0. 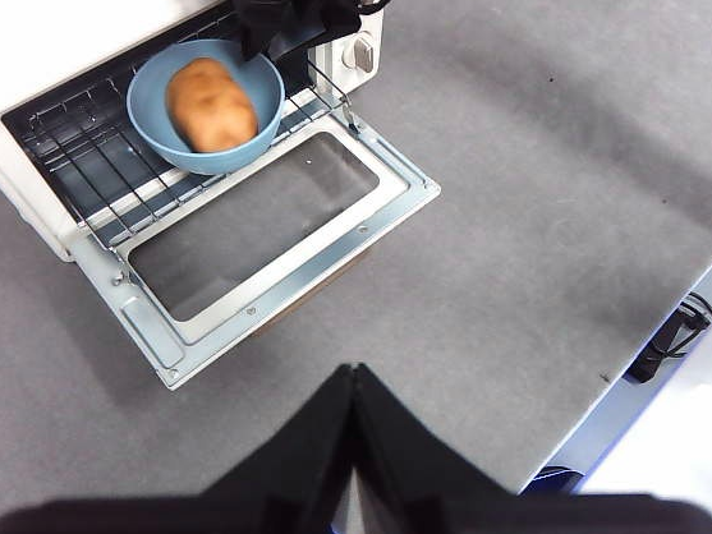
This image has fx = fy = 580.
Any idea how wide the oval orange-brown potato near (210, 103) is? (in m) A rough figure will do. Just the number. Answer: 0.06
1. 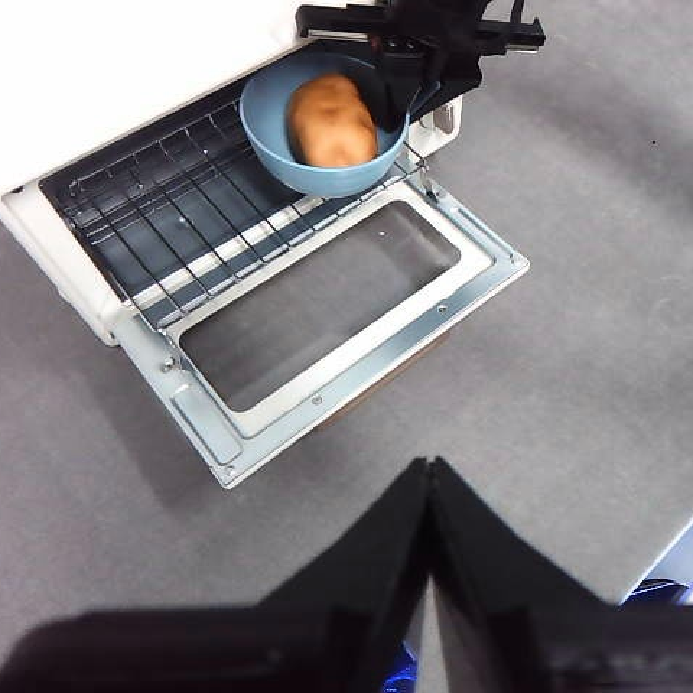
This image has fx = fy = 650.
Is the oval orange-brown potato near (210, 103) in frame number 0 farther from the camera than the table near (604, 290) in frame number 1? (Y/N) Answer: N.
